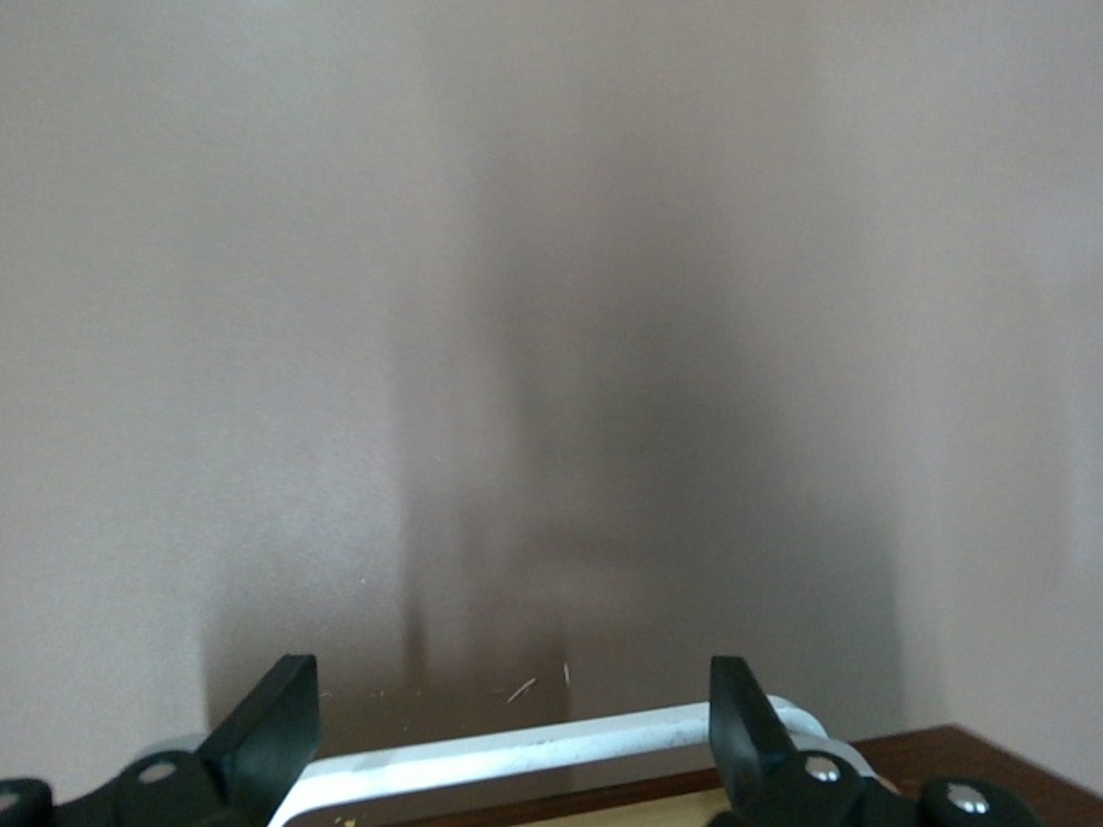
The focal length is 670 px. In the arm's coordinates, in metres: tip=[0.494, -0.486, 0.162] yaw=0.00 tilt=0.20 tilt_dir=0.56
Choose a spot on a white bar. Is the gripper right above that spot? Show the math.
White bar: pixel (347, 779)
Where the gripper would land: (478, 552)
Offset right in the picture ≈ -0.046 m
Offset up in the picture ≈ -0.043 m
Picture right, in the arm's axes = (cos(yaw), sin(yaw)) = (cos(0.00), sin(0.00)) = (1.000, 0.000)
Picture up, in the arm's axes = (-sin(yaw), cos(yaw)) = (0.000, 1.000)
Move = offset right × picture right + offset up × picture up = -0.046 × (1.000, 0.000) + (-0.043) × (0.000, 1.000) = (-0.046, -0.043) m
Target = tip + move = (0.494, -0.486) + (-0.046, -0.043) = (0.448, -0.529) m
Length of the move = √((-0.046)² + (-0.043)²) = 0.063 m
Lined up (within 0.02 m)? 0.063 ≥ 0.02, so no
